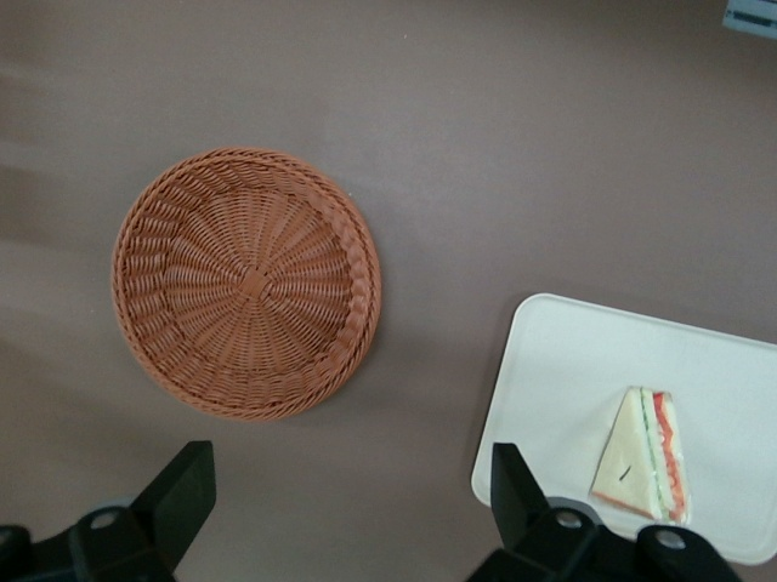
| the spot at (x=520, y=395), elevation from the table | 0 cm |
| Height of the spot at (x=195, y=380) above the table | 4 cm |
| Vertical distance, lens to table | 55 cm |
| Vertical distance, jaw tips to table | 39 cm |
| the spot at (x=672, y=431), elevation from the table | 3 cm |
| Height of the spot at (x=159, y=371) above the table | 5 cm |
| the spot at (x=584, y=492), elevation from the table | 0 cm |
